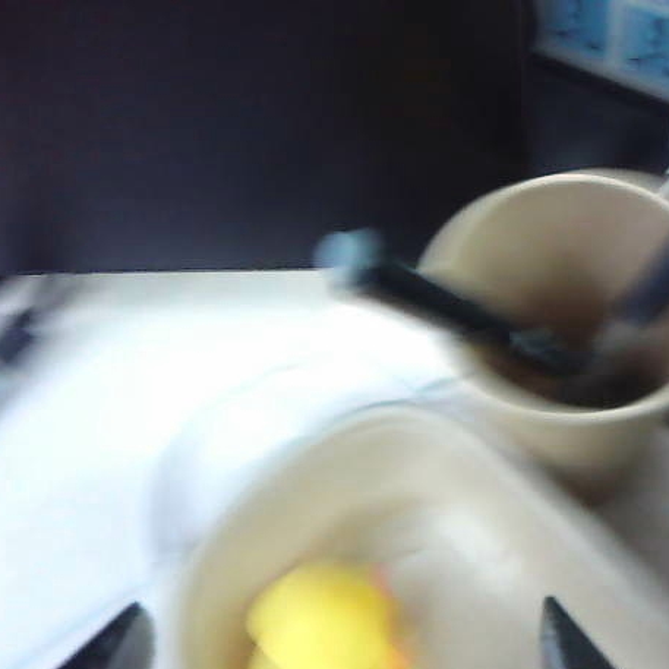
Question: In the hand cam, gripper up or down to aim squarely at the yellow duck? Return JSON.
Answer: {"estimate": "down"}

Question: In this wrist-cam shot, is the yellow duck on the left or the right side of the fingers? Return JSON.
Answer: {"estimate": "left"}

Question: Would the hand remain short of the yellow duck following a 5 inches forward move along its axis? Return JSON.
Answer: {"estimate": false}

